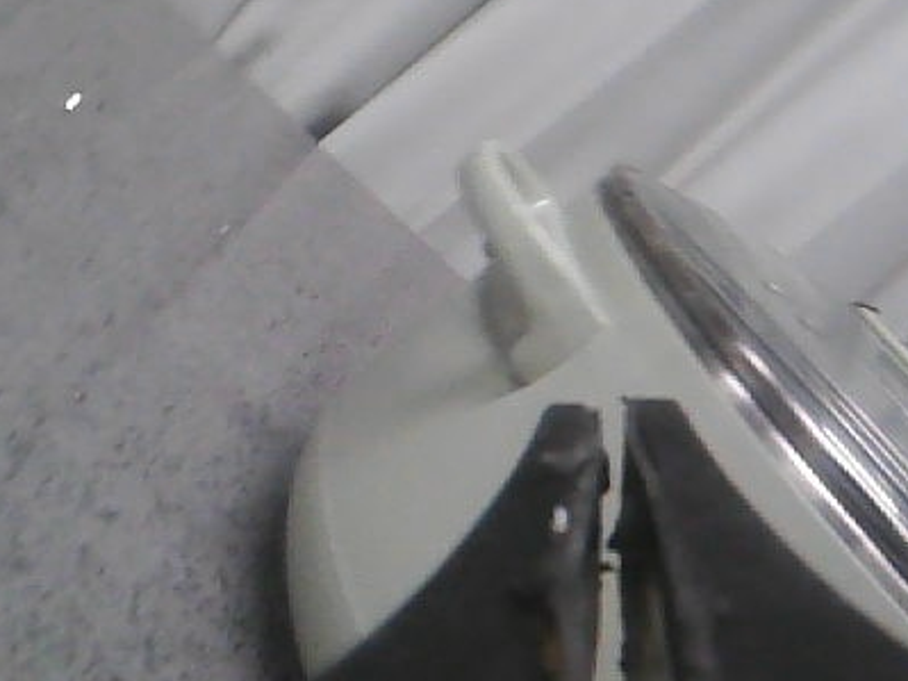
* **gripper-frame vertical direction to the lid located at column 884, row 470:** Down.
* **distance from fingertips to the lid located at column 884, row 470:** 138 mm.
